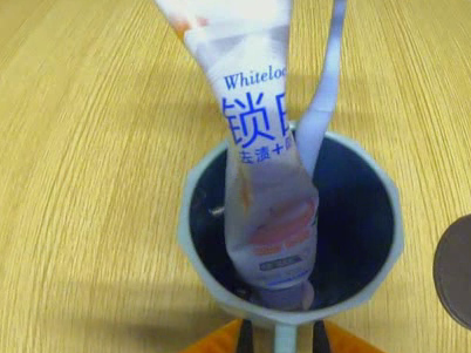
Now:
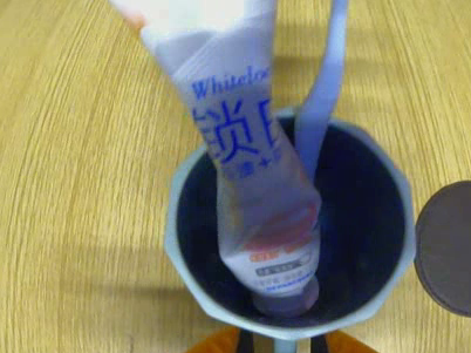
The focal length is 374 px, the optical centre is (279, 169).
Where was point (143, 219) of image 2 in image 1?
[176, 245]
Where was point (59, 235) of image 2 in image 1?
[91, 250]
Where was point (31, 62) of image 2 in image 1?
[66, 81]
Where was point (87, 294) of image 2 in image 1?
[117, 309]
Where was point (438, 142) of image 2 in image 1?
[455, 178]
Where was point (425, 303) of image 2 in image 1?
[445, 320]
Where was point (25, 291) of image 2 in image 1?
[50, 303]
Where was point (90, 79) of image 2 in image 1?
[128, 102]
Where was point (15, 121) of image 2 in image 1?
[49, 136]
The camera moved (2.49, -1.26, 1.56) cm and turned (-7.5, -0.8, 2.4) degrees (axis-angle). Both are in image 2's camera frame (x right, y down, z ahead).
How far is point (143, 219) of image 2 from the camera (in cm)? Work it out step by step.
Match in image 1: (176, 245)
Lens distortion: too large to triangulate
Depth by eye ≈ 21.9 cm
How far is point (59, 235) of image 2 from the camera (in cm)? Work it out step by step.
Match in image 1: (91, 250)
Lens distortion: too large to triangulate
Depth by eye ≈ 20.9 cm
